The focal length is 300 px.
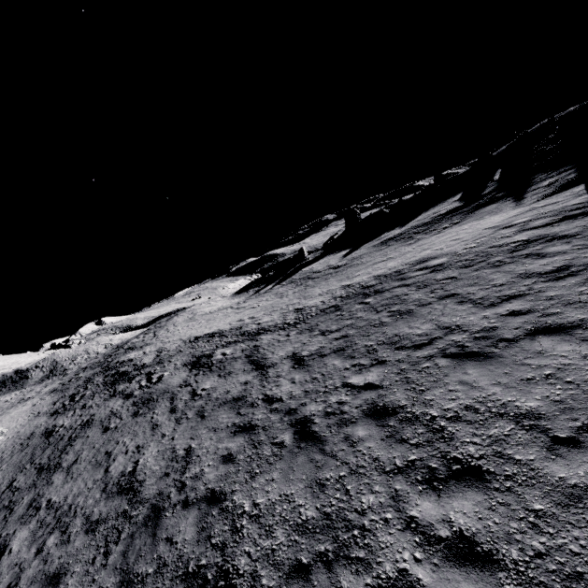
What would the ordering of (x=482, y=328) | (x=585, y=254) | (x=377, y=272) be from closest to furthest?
(x=482, y=328), (x=585, y=254), (x=377, y=272)

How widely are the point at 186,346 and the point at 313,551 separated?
797 inches

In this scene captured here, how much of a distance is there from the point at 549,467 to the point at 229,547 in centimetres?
520

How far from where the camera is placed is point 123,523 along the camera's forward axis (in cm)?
755

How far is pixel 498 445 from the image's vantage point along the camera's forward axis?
4575 millimetres

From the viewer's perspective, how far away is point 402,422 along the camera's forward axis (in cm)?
598

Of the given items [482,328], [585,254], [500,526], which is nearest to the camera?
[500,526]

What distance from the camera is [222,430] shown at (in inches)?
365

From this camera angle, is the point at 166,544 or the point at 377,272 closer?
the point at 166,544

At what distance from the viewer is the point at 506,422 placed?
487cm

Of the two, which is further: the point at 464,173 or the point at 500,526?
the point at 464,173

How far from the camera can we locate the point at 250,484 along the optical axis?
6.52 metres

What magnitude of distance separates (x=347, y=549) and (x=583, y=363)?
16.4 feet

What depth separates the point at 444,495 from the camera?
14.1 ft

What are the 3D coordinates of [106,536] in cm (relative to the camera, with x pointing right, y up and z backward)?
(-464, -598, -742)

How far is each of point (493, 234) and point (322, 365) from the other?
1157 cm

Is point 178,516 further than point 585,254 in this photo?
No

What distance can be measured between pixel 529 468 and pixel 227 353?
47.8 ft

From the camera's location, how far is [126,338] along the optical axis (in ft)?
157

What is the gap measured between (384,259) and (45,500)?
22.6 meters

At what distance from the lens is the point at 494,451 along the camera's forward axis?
14.8 ft

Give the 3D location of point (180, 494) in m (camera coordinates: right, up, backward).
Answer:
(-2.80, -4.97, -7.42)

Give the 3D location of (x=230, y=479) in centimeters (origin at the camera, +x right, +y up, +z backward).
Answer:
(-149, -434, -703)
